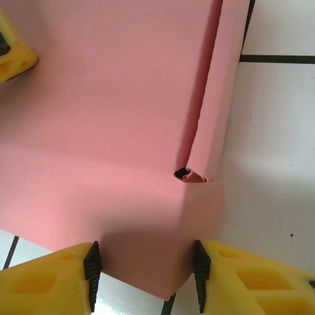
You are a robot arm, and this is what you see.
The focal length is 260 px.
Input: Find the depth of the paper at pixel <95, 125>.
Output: ~4 inches.
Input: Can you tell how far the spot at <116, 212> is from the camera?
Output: ~4 inches.
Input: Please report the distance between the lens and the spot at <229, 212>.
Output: ~4 inches.
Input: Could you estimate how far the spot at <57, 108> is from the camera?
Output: ~4 inches.
